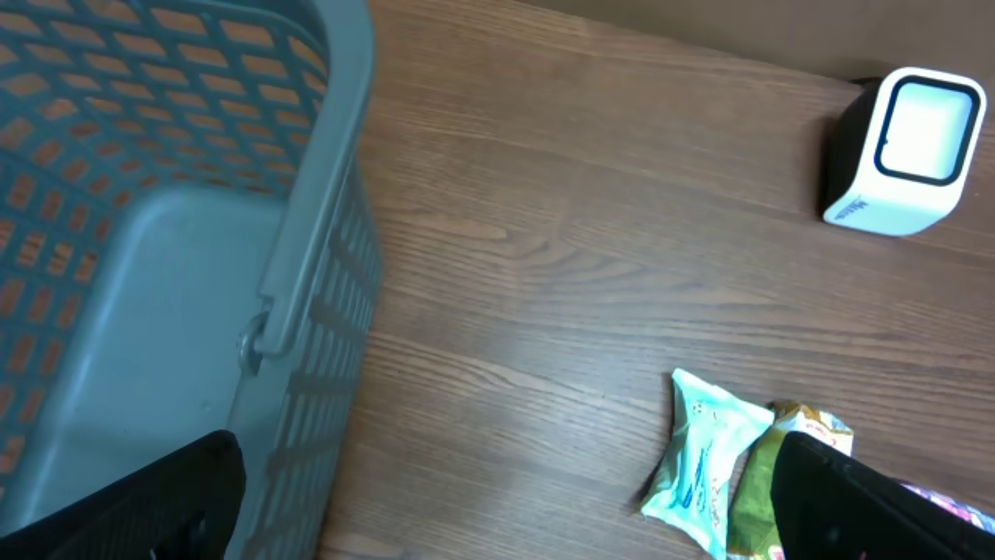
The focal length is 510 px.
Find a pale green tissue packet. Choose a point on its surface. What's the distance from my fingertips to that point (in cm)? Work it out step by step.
Where the fingertips would meet: pixel (495, 461), depth ≈ 9.5 cm
Pale green tissue packet: pixel (720, 422), depth ≈ 40.5 cm
Ahead = object depth - fingertip depth = 40.5 - 9.5 = 31.0 cm
Right of the fingertips ≈ 17.9 cm
Down from the fingertips ≈ 7.9 cm
Distance = √(ahead² + right² + down²) = √(31.0² + 17.9² + 7.9²) = 36.7 cm
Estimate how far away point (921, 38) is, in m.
0.460
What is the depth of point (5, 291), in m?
0.343
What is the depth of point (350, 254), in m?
0.320
